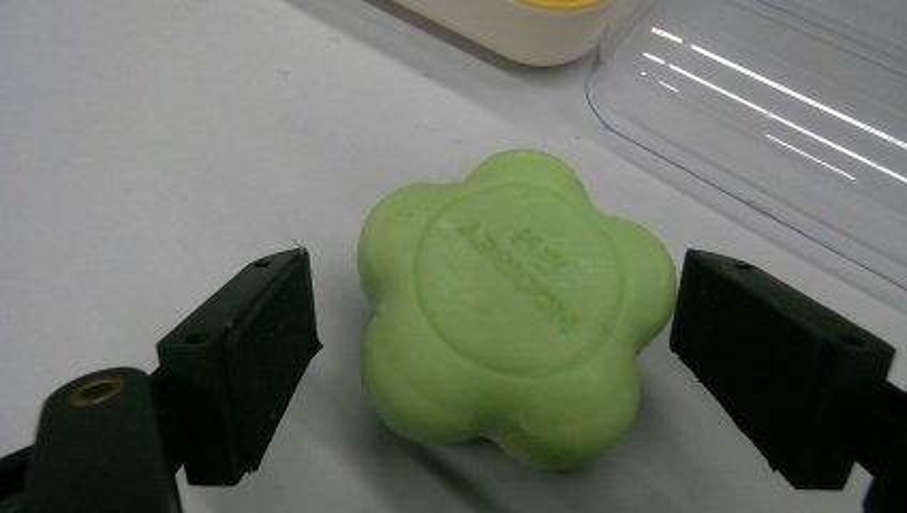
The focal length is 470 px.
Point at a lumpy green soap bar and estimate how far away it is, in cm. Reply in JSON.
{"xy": [518, 283], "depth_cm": 8.3}
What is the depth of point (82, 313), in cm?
11.4
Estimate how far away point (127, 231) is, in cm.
12.4
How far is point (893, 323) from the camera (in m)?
0.121
